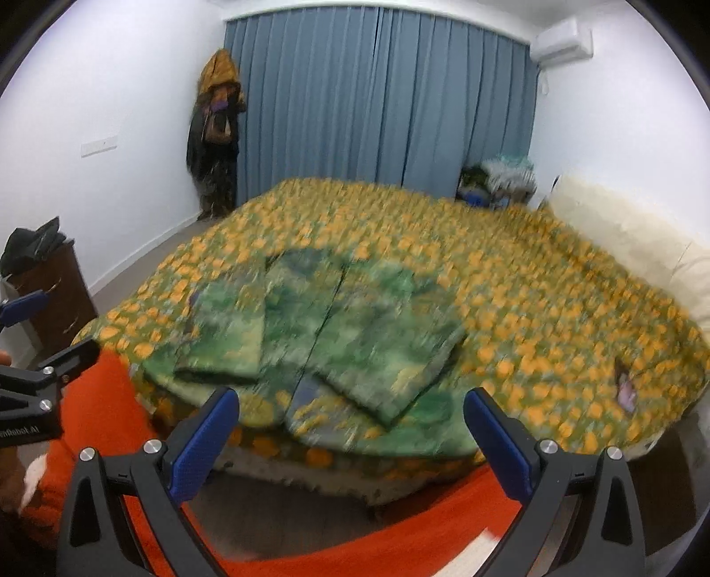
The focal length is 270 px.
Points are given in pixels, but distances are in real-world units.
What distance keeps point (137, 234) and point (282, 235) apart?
1.753 m

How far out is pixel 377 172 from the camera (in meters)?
2.453

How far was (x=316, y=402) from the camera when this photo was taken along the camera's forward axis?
38.1 cm

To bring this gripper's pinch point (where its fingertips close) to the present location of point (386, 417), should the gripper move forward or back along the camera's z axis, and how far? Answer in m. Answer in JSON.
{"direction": "forward", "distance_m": 0.230}

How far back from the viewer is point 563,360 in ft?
1.795

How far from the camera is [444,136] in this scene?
210.3 cm

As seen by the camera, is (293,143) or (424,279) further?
(293,143)

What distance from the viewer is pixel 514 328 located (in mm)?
654

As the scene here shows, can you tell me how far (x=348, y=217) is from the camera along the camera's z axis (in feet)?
4.029

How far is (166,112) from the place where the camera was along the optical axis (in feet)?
4.834

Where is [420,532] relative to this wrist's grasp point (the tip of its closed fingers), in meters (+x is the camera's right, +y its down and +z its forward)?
(0.078, 0.219, 0.093)

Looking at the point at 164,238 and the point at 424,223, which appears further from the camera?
the point at 164,238

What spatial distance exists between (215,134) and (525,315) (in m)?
2.601

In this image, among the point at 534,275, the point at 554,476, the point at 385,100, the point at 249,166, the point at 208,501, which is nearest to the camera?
the point at 554,476

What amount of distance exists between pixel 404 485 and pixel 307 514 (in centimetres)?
39.1

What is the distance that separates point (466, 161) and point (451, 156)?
0.230 meters

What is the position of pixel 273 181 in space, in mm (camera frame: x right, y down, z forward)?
(-818, -1339, 2592)

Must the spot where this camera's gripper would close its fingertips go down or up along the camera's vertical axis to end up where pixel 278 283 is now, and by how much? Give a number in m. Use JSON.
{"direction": "up", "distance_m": 0.095}

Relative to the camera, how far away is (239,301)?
1.755ft

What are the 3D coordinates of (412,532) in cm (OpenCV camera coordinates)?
(7.2, 25.9, 22.7)

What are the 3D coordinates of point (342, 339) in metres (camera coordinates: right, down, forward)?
(-0.015, 0.060, 0.516)

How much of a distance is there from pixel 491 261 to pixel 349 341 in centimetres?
83.0

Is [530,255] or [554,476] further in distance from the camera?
[530,255]

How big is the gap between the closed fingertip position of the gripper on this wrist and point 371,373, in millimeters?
302

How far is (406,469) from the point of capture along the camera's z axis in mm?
361

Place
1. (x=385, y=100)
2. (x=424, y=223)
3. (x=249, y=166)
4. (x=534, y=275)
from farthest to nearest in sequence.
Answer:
(x=249, y=166) → (x=385, y=100) → (x=424, y=223) → (x=534, y=275)

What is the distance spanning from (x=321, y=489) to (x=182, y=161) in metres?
2.803
